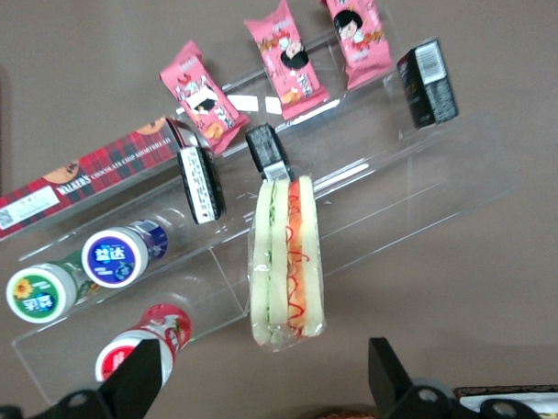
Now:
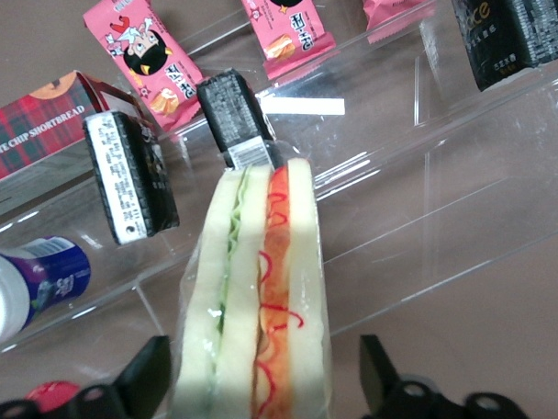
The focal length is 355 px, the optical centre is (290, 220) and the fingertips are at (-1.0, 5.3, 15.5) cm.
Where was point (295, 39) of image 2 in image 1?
[300, 91]
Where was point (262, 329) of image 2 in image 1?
[290, 262]
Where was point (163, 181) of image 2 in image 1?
[220, 185]
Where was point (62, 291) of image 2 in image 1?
[156, 253]
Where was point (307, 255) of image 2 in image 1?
[311, 229]
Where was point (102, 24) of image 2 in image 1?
[172, 79]
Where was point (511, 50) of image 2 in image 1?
[428, 112]
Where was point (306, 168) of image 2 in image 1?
[309, 181]
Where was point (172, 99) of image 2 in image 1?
[218, 129]
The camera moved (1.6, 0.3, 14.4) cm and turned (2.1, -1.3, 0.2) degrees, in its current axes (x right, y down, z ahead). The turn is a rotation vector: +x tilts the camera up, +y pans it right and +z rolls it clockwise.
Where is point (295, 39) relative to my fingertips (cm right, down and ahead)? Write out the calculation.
Match in image 1: (300, 91)
Lens distortion: small
Corrected for the turn = (300, 91) rotated by (-2.1, 1.3, -0.2) degrees = (307, 105)
Shift in y = 105 − 39 = 66 px
Pixels from centre = 105 − 220 = -115 px
Depth = (focal length × move down − pixels from centre × move ahead) / shift = (355 × 0.3 − (-115) × 14.4) / 66 = (106.5 − (-1656)) / 66 = 1762.5 / 66 = 26.7 cm
Right of the camera = (x − centre x) × depth / focal length = (295 − 290) × 26.7 / 355 = 0.4 cm
Down from the camera = (y − centre y) × depth / focal length = (39 − 220) × 26.7 / 355 = -13.6 cm
From the fingertips = (right, down, depth) − fingertips = (0.4, -13.6, 26.7) − (-1.0, 5.3, 15.5) = (1.4, -18.9, 11.2) cm
Between the fingers? no
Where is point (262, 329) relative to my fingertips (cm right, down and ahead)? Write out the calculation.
Match in image 1: (290, 262)
Lens distortion: small
Corrected for the turn = (290, 262) rotated by (-2.1, 1.3, -0.2) degrees = (298, 275)
Shift in y = 275 − 329 = -54 px
Pixels from centre = 275 − 220 = 55 px
Depth = (focal length × move down − pixels from centre × move ahead) / shift = (355 × 0.3 − 55 × 14.4) / (-54) = (106.5 − 792) / (-54) = -685.5 / (-54) = 12.7 cm
Right of the camera = (x − centre x) × depth / focal length = (262 − 290) × 12.7 / 355 = -1.0 cm
Down from the camera = (y − centre y) × depth / focal length = (329 − 220) × 12.7 / 355 = 3.9 cm
From the fingertips = (right, down, depth) − fingertips = (-1.0, 3.9, 12.7) − (-1.0, 5.3, 15.5) = (0.0, -1.4, -2.8) cm
Between the fingers? maybe
